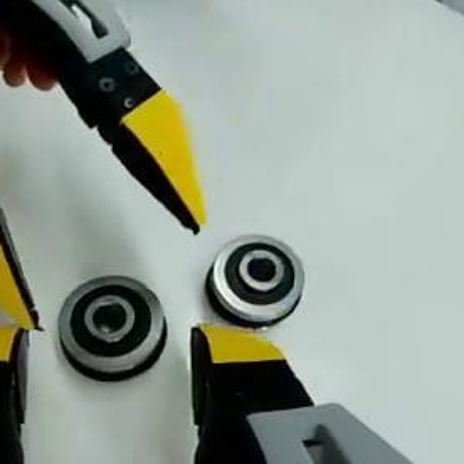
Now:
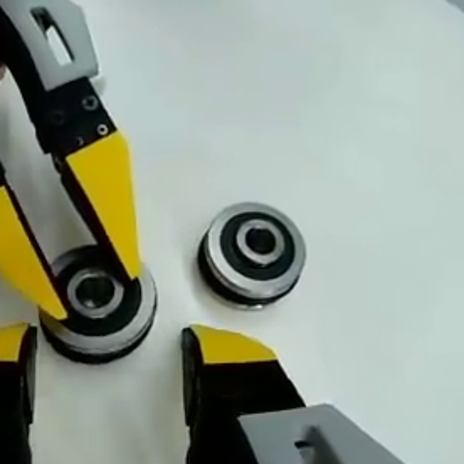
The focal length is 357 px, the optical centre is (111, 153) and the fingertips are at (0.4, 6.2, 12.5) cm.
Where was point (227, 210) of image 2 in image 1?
[231, 242]
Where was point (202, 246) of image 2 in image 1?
[208, 276]
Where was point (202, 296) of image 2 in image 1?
[209, 320]
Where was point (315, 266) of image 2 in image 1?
[315, 288]
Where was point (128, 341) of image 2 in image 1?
[140, 360]
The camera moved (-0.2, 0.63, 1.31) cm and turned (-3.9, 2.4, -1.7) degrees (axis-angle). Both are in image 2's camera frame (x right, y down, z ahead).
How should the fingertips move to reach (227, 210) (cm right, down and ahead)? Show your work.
In image 1: (231, 242)
Lens distortion: too large to triangulate
Depth by eye ≈ 13.9 cm
Right of the camera ≈ 4.8 cm
Down from the camera ≈ 2.4 cm
Offset = (right, down, depth) - fingertips = (4.8, 2.4, 13.9) - (0.4, 6.2, 12.5) = (4.4, -3.8, 1.4) cm
If I closed now, would that point be between the fingertips? no
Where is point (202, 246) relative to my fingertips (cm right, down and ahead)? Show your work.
In image 1: (208, 276)
Lens distortion: too large to triangulate
Depth by eye ≈ 13.6 cm
Right of the camera ≈ 3.7 cm
Down from the camera ≈ 3.7 cm
Offset = (right, down, depth) - fingertips = (3.7, 3.7, 13.6) - (0.4, 6.2, 12.5) = (3.3, -2.5, 1.1) cm
If I closed now, would that point be between the fingertips? no
